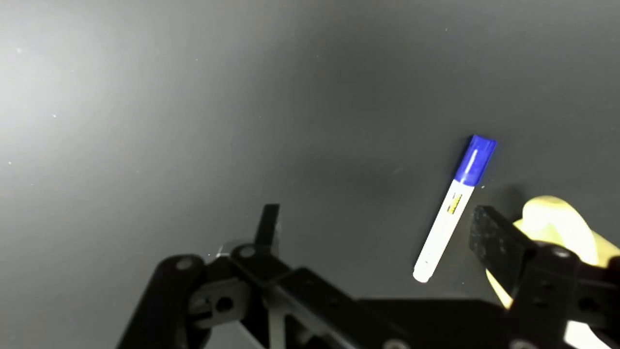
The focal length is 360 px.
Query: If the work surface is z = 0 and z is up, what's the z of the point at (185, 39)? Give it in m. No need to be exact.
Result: 0.00 m
